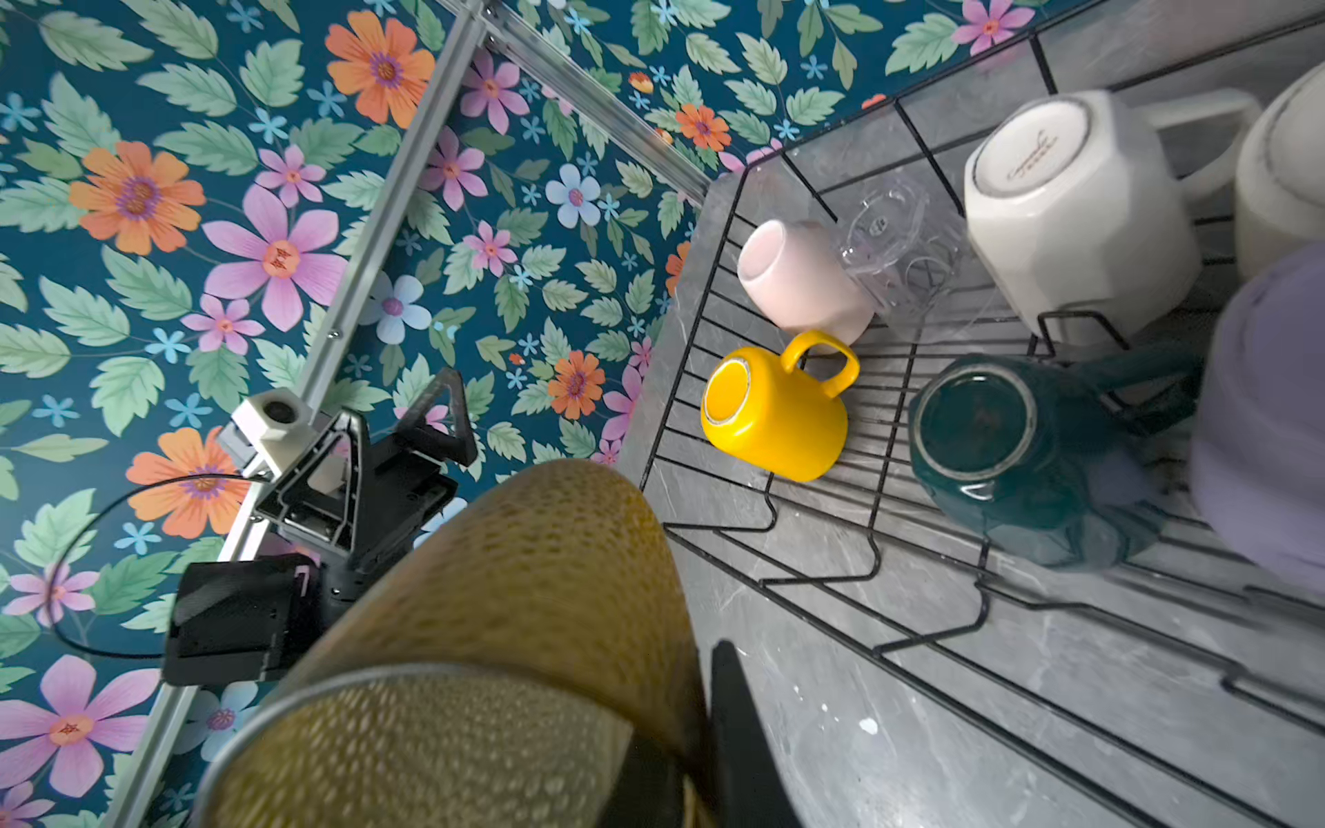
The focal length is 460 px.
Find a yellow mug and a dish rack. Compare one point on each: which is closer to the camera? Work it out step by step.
Yellow mug: at (775, 415), depth ≈ 33.5 cm
Dish rack: at (1184, 579), depth ≈ 22.4 cm
Depths: 22.4 < 33.5
Closer to the camera: dish rack
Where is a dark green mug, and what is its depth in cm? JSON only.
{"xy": [1028, 467], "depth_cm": 17.4}
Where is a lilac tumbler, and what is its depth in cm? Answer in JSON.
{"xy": [1230, 490], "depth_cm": 16.5}
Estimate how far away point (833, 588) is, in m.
0.371
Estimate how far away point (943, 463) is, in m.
0.196
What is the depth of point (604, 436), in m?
0.787
